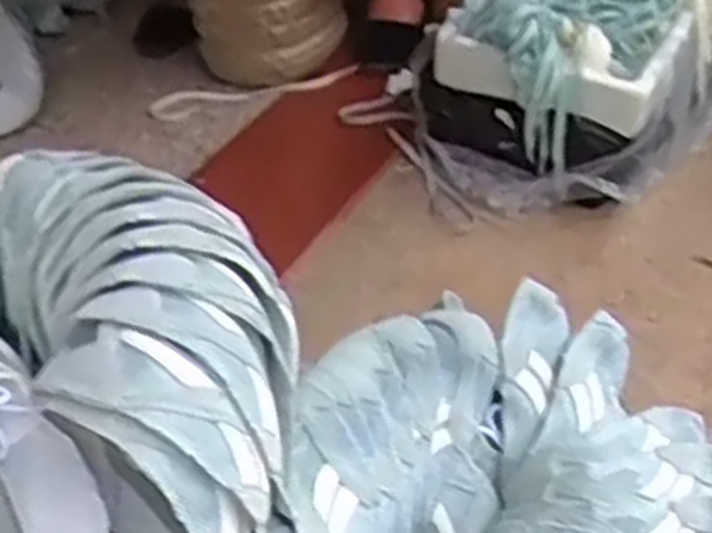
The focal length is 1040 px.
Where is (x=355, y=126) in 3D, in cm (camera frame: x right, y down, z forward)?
(0.0, -17.7, 134.7)

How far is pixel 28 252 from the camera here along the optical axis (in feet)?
2.419

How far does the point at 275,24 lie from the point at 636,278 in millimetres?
561

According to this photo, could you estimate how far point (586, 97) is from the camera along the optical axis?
1.142m

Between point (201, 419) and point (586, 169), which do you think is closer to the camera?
point (201, 419)

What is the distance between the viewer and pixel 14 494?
652 millimetres

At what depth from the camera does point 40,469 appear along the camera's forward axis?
2.187 ft

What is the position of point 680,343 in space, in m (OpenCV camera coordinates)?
(0.343, 0.081, 1.079)

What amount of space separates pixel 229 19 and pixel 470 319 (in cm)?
66.7

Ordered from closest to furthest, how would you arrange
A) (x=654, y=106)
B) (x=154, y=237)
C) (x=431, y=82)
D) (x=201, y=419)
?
(x=201, y=419) < (x=154, y=237) < (x=654, y=106) < (x=431, y=82)

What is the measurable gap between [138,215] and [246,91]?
0.726 meters

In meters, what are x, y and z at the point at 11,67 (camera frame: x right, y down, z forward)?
(-0.454, -0.260, 1.413)

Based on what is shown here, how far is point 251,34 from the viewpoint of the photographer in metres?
1.356

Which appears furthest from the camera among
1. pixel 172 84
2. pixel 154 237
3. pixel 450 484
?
pixel 172 84

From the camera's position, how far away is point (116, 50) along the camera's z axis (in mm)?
1491

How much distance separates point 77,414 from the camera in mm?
618

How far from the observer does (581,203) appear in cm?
117.2

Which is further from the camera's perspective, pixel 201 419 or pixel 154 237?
pixel 154 237

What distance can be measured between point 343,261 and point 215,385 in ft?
1.729

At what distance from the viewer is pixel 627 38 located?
47.59 inches

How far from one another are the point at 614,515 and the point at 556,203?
52.8 centimetres

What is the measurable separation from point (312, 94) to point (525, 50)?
0.351 metres
